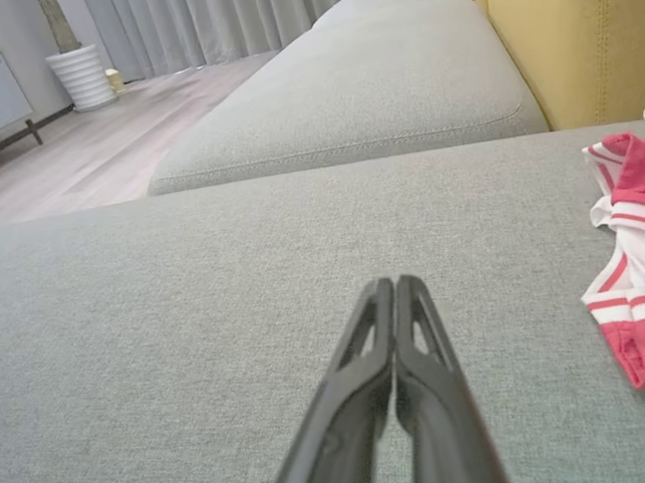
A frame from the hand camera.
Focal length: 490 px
the depth at the spot at (505,186), in centimeters? 31.7
Compare the depth of the spot at (54,89) and the spot at (617,169). Which is farther? spot at (54,89)
What's the camera's distance to the spot at (147,69), in centimeters? 410.5
Check which of the spot at (441,224) and the spot at (613,406) is farther from the camera. spot at (441,224)
If you stretched a string from the spot at (505,186) straight to the spot at (441,224), how long would it be, in centimeters? 6.2
Camera distance of the spot at (154,410), in centimeters? 23.4
